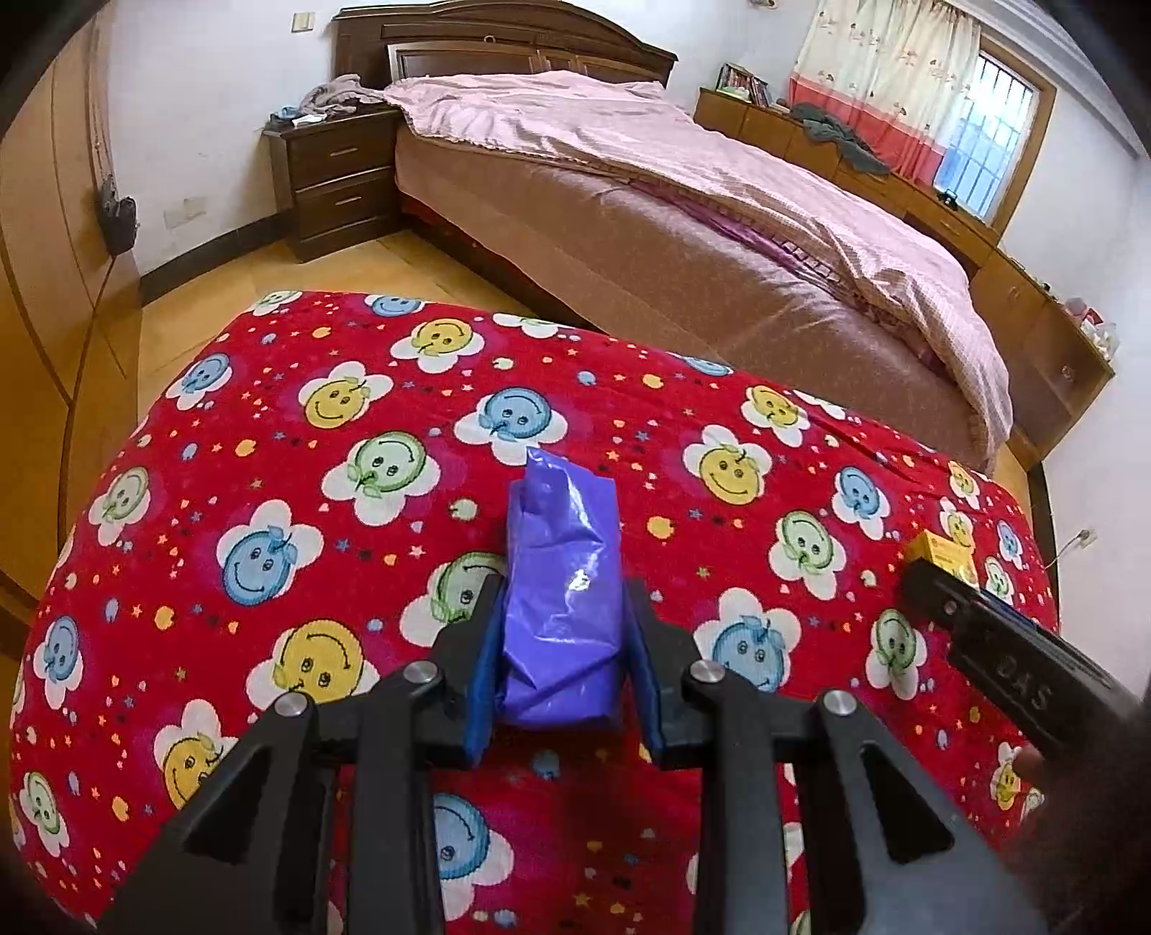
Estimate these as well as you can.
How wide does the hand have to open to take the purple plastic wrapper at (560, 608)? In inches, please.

Close to 1.1 in.

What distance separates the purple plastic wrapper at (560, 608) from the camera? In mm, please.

Maybe 100 mm.

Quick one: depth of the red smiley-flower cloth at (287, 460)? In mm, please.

It's about 142 mm away.

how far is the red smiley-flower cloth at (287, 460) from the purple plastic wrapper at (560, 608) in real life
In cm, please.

Roughly 11.7 cm in a straight line.

